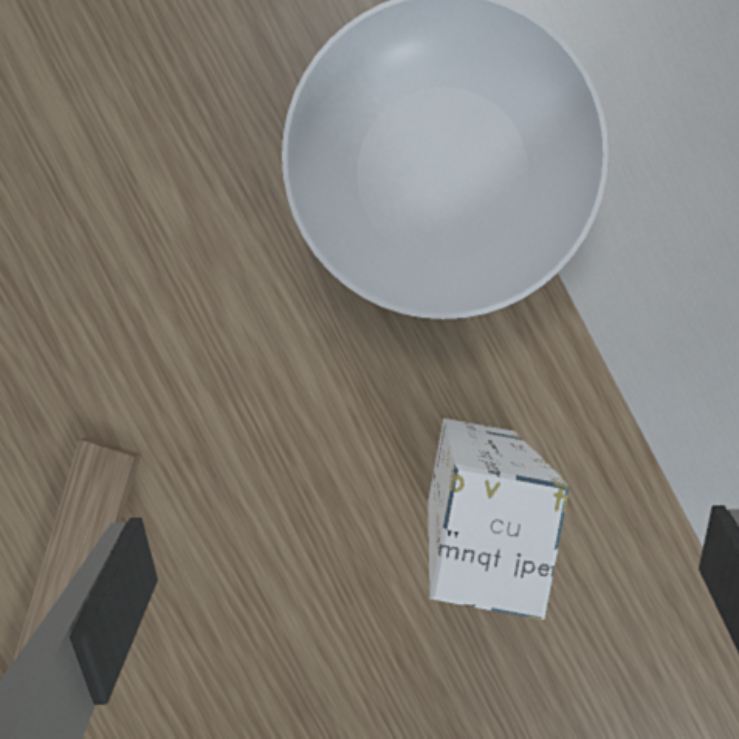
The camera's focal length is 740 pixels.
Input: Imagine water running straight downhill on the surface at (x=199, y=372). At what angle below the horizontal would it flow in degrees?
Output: 0 degrees
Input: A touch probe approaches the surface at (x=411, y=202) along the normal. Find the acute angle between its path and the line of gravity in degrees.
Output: 0 degrees
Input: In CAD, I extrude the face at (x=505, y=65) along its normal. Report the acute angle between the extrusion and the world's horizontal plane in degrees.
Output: 54 degrees
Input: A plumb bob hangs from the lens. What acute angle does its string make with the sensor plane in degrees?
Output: 85 degrees
